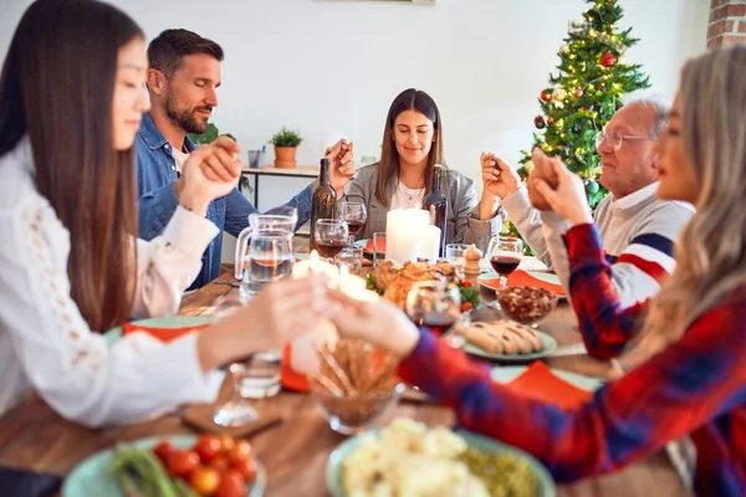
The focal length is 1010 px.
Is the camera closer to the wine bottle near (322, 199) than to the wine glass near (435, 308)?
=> No
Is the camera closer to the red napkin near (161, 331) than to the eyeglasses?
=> Yes
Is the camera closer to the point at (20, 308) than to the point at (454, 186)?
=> Yes
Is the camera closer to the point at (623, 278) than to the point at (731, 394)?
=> No
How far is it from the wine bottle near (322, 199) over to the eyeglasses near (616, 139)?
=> 0.78 meters
